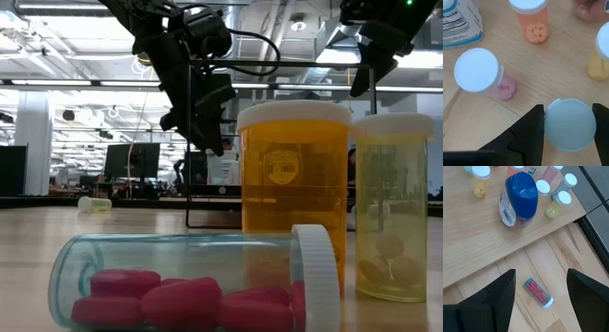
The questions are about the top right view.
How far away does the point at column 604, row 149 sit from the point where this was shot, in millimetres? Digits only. 83
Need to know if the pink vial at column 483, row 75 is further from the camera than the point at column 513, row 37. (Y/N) N
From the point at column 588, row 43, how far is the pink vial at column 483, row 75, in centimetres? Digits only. 10.4
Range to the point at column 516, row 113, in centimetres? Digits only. 16.8
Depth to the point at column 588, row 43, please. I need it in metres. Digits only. 0.170
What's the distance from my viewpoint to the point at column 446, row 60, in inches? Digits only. 7.4
